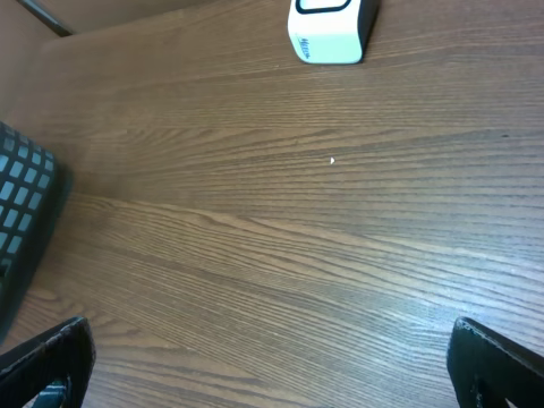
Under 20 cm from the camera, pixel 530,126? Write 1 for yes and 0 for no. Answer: 0
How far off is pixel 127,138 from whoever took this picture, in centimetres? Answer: I'd estimate 61.4 cm.
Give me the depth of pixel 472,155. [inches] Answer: Around 13.9 in.
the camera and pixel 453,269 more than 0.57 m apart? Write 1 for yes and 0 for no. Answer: 0
